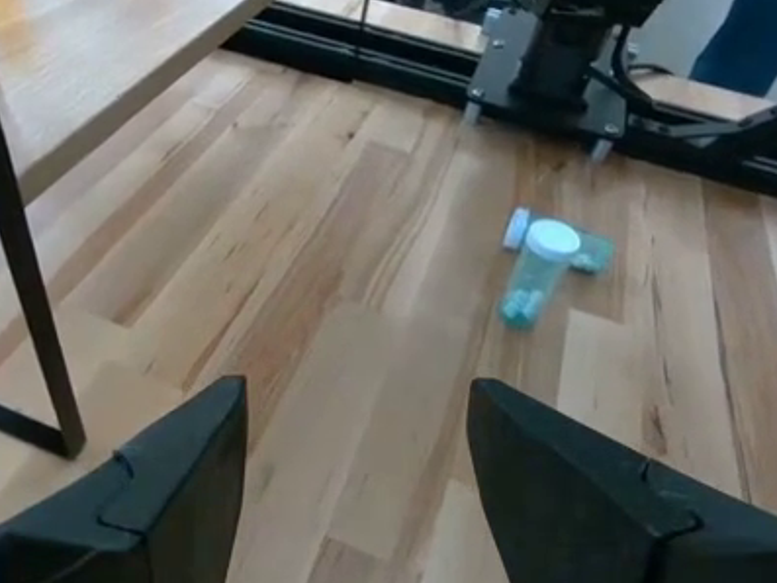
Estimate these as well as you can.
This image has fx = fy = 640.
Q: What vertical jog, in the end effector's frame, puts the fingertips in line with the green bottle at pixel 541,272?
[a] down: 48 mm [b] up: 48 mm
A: [a] down: 48 mm
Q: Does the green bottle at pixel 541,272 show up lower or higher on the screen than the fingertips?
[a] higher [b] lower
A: [a] higher
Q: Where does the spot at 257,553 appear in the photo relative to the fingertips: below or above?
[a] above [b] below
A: [b] below
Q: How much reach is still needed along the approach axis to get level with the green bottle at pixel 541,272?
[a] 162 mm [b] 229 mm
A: [b] 229 mm
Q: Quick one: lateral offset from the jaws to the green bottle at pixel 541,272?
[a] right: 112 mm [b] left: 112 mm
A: [a] right: 112 mm
